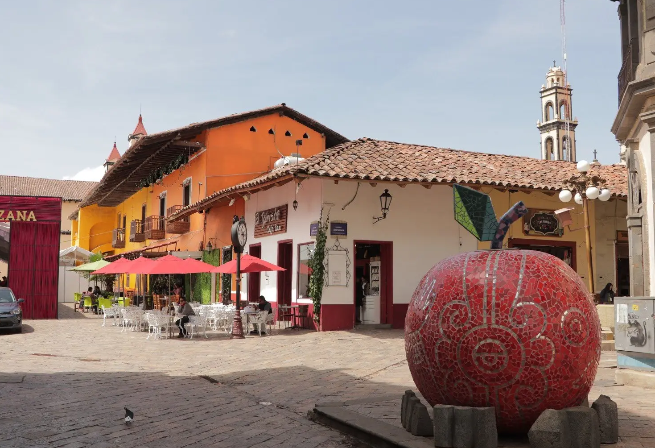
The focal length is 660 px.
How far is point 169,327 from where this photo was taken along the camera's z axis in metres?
17.0

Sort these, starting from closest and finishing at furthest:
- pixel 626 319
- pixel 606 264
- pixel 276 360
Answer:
pixel 626 319 → pixel 276 360 → pixel 606 264

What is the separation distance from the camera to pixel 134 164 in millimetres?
29749

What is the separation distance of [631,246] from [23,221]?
20065 mm

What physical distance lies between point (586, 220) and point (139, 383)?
33.7 feet

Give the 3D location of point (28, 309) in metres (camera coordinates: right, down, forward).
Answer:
(-10.49, 3.01, 23.34)

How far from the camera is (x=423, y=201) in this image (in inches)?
718

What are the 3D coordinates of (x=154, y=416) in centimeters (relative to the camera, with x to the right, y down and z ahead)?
(-181, 202, 697)

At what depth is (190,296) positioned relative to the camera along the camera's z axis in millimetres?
27534

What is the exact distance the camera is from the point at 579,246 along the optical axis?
20705 mm

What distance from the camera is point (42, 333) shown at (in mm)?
18065

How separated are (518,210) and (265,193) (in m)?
15.6

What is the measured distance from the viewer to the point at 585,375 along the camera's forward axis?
497 centimetres

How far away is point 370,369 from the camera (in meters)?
10.6

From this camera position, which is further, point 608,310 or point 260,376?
point 608,310

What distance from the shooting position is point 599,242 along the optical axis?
2093 cm

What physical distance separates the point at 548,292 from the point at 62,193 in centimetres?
6150

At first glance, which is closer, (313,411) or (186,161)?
(313,411)

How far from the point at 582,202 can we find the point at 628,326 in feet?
25.1

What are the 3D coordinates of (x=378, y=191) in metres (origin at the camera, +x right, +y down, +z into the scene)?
(1.36, -0.86, 17.62)

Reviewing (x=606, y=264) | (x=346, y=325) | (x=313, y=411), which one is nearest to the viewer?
(x=313, y=411)

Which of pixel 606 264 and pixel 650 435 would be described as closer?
pixel 650 435

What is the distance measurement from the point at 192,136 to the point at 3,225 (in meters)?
16.3
